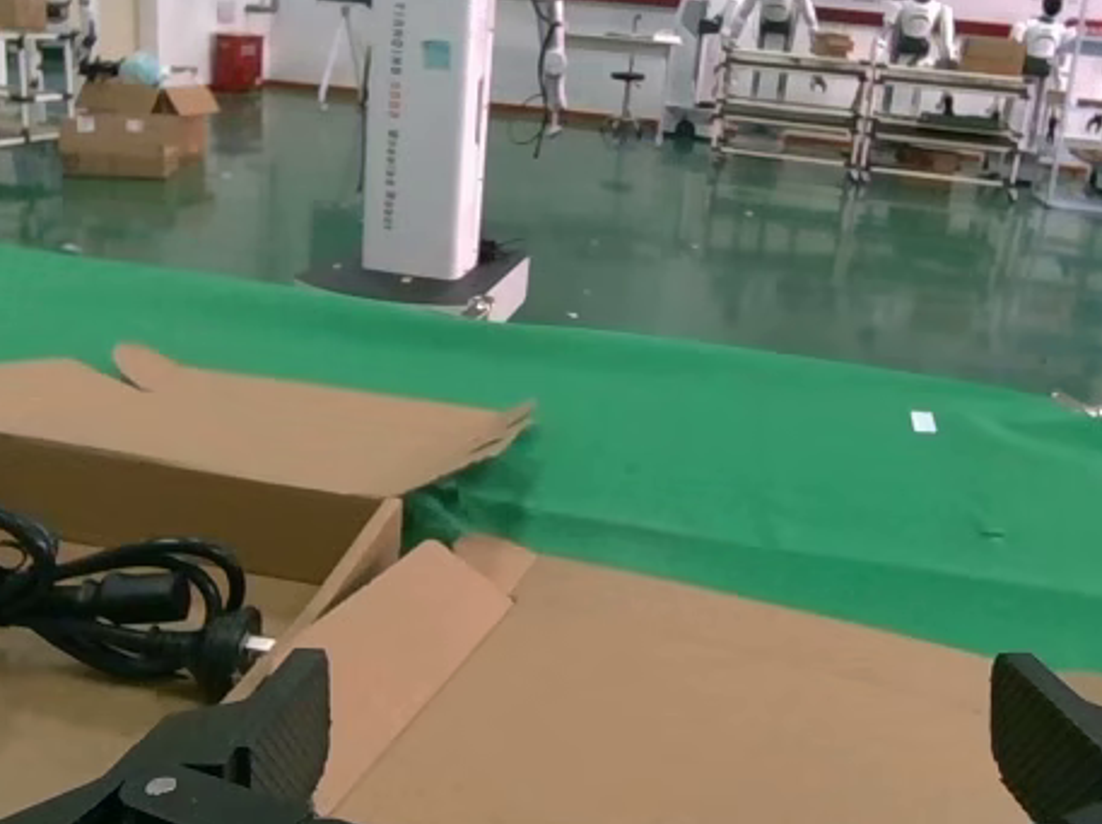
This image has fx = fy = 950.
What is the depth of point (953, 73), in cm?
575.5
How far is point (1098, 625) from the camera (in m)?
0.477
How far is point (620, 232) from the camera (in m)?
4.359
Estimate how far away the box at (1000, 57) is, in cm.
558.9
